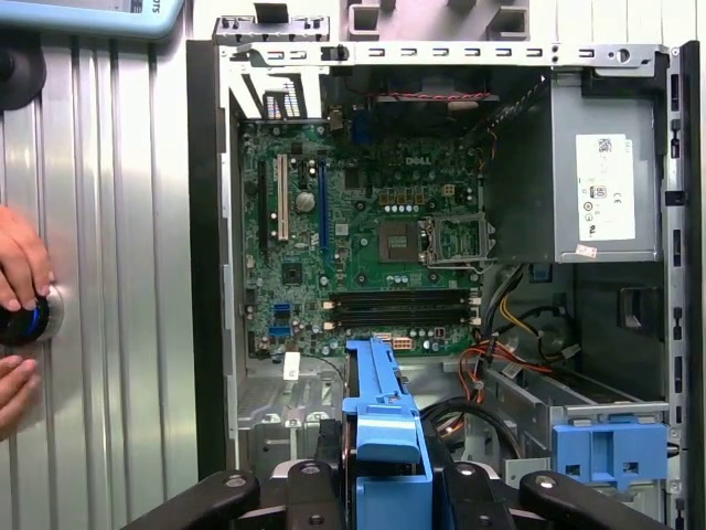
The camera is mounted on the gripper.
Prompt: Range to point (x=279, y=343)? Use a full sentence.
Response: Point (x=279, y=343) is at a depth of 17.7 inches.

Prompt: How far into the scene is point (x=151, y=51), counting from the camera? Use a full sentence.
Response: In this image, the depth of point (x=151, y=51) is roughly 18.0 inches.

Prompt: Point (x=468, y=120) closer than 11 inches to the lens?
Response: No

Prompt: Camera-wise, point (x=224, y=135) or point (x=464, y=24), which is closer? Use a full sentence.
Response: In this photo, of point (x=224, y=135) and point (x=464, y=24), the one closer to the camera is point (x=224, y=135).

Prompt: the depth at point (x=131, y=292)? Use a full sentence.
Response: By my estimate, point (x=131, y=292) is 18.1 inches from the camera.

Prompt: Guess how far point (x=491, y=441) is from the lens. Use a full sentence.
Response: The range from the camera to point (x=491, y=441) is 16.5 inches.

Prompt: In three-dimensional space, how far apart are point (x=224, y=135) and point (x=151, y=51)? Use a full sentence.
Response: A string stretched from point (x=224, y=135) to point (x=151, y=51) would measure 9.7 inches.

